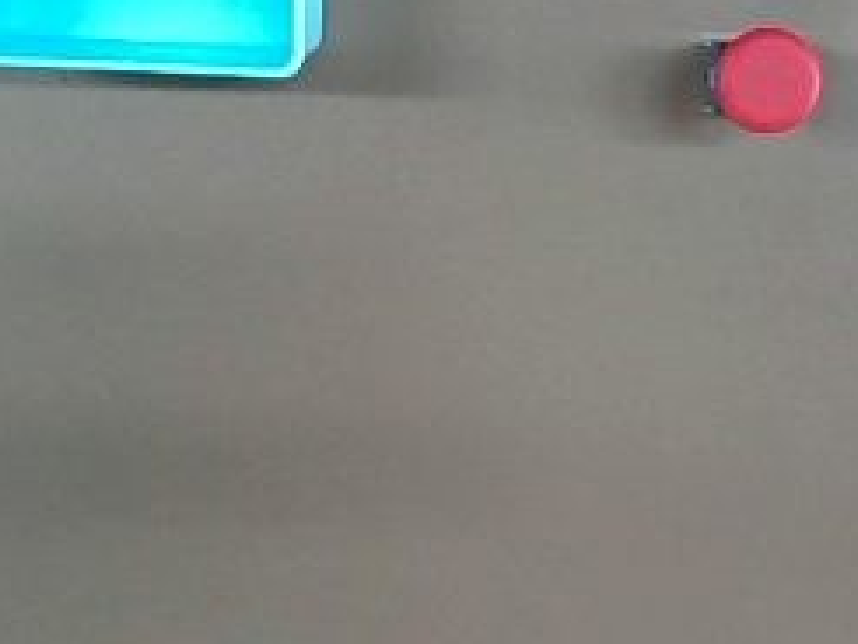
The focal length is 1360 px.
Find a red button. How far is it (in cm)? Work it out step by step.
Position in the image: (765, 68)
Opposite edges: (716, 78), (821, 78)
Size in the image = 821 - 716 = 105 px
Real size ≈ 3.8 cm
Depth = focal length × real size / size in the image = 1360 × 3.8 / 105 = 49.2 cm
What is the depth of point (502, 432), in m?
0.593
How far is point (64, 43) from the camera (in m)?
0.535
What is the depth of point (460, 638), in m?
0.609
